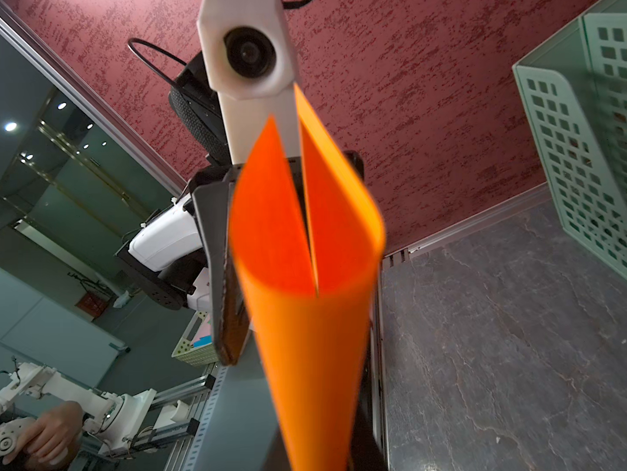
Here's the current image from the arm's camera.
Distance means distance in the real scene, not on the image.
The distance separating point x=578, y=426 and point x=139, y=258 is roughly 55.9 cm.
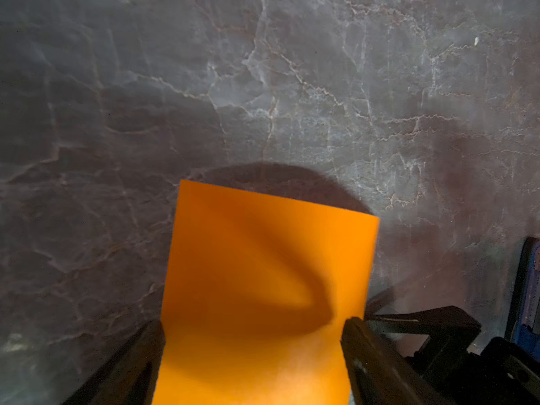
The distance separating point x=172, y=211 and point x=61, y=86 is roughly 5.5 cm.
